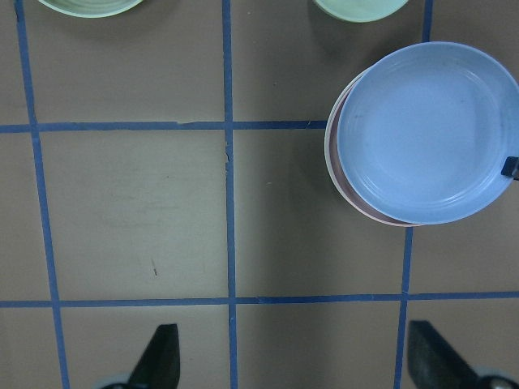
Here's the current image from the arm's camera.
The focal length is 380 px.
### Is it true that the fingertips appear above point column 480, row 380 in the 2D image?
yes

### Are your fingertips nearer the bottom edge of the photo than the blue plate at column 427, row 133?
yes

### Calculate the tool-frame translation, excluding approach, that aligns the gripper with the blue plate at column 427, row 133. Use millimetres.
right by 179 / up by 98

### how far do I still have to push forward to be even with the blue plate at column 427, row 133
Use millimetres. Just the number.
293

